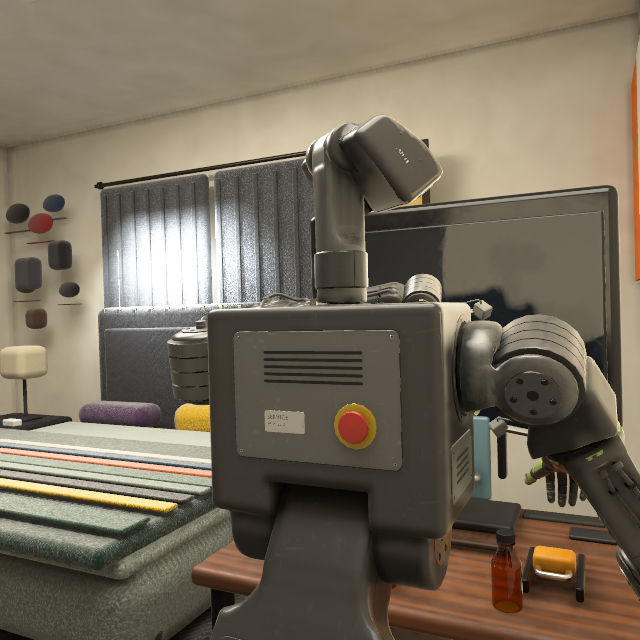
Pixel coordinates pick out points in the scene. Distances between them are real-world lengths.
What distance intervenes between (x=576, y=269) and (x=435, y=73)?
245.8 centimetres

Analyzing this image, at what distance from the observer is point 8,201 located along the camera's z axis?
4953 millimetres

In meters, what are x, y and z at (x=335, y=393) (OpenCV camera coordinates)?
(0.016, 0.078, 0.619)

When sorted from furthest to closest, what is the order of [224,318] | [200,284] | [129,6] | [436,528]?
[200,284], [129,6], [224,318], [436,528]

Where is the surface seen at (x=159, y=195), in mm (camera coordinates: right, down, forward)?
(-1098, -851, 4000)

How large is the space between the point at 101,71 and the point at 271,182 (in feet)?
3.875

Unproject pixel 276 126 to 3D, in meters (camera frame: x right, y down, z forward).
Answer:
(-0.285, -1.269, 3.837)

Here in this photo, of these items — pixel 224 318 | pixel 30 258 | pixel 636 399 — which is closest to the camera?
pixel 224 318

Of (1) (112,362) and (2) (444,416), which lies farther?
(1) (112,362)

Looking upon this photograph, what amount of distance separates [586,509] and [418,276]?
264.1 cm

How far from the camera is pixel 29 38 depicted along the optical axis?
303.0 cm

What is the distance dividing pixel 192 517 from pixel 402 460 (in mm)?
1408

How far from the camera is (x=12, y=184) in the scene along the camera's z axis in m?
4.928

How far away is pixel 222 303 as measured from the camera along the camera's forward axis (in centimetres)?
363.2

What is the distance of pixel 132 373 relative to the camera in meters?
3.868

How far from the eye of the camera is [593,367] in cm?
62.9

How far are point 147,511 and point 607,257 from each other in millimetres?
1454

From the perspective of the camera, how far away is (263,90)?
3833 millimetres

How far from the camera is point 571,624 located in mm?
961

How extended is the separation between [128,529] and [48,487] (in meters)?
0.561

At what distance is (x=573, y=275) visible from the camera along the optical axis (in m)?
1.310

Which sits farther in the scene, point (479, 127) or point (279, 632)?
point (479, 127)

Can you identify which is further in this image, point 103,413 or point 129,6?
point 103,413
